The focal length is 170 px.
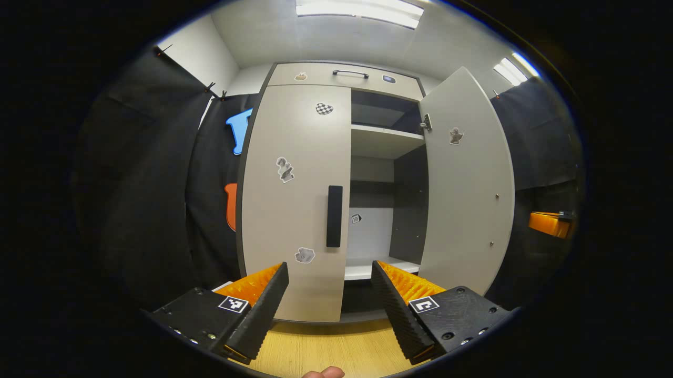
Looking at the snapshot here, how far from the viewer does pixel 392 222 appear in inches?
27.94

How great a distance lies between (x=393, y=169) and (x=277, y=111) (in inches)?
21.68

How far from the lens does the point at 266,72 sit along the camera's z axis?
124.3 cm

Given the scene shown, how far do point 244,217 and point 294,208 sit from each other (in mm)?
122

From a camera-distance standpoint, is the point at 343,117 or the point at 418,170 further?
the point at 418,170

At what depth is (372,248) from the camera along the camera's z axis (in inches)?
27.78

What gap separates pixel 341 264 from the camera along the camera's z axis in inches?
14.20

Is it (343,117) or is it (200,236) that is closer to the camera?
(343,117)

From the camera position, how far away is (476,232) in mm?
233

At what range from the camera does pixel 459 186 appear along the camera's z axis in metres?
0.30

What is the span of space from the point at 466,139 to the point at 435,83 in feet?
6.11

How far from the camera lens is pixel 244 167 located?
34.6 cm

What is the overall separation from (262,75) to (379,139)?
1662 mm

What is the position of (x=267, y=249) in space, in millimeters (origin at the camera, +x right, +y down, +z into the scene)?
(-157, 151, 345)

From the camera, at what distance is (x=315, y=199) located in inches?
14.36

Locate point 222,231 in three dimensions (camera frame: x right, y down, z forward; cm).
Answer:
(-60.2, 24.4, 72.3)

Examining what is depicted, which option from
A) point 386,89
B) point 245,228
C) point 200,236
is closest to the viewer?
point 245,228

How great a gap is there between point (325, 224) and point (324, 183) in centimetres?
10.4

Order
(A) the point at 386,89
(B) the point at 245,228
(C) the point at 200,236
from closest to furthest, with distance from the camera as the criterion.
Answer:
(B) the point at 245,228, (A) the point at 386,89, (C) the point at 200,236

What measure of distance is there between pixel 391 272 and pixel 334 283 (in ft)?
0.99

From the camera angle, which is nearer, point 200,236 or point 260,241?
point 260,241

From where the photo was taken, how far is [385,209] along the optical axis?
2.340 feet

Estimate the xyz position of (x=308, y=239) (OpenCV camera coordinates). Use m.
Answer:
(-0.059, 0.121, 0.357)
